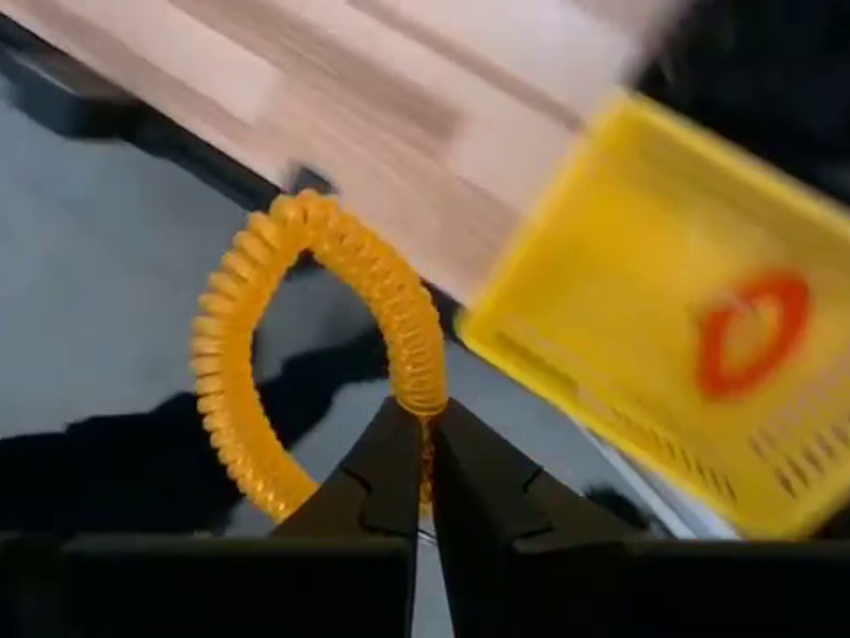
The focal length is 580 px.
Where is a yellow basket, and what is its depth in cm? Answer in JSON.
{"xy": [707, 311], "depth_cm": 26.3}
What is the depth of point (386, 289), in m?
0.101
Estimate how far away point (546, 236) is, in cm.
27.1
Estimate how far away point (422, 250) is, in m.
0.302
